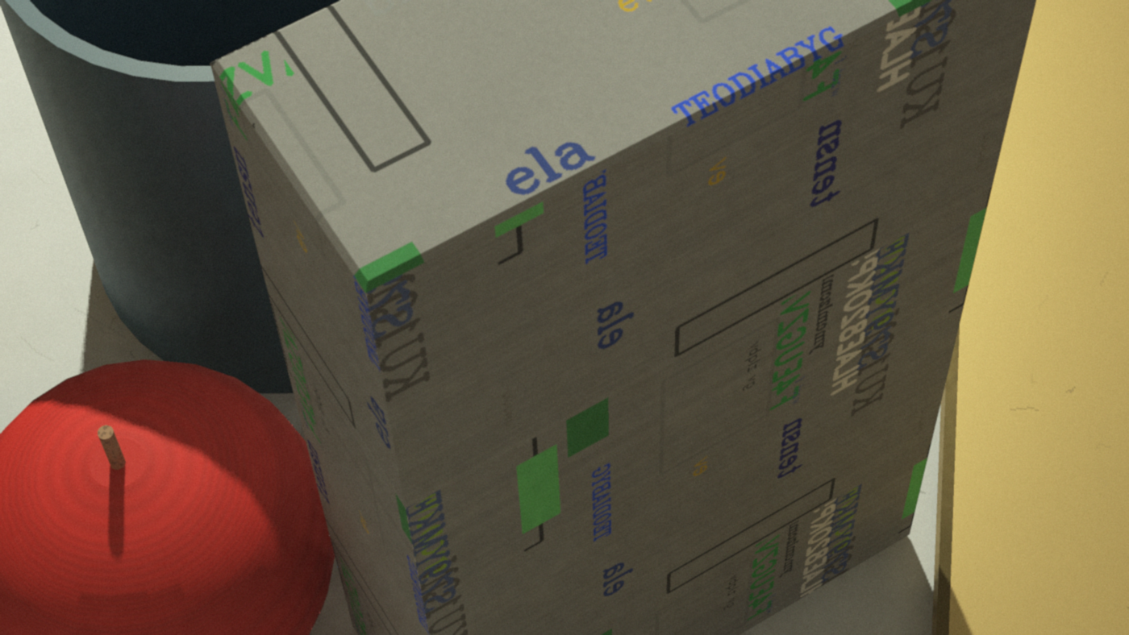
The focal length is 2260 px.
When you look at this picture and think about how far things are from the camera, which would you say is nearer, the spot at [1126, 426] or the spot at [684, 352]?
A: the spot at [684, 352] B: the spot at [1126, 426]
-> A
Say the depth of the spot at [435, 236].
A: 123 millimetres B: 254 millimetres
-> B
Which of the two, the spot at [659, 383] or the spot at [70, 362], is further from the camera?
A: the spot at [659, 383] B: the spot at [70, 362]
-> B
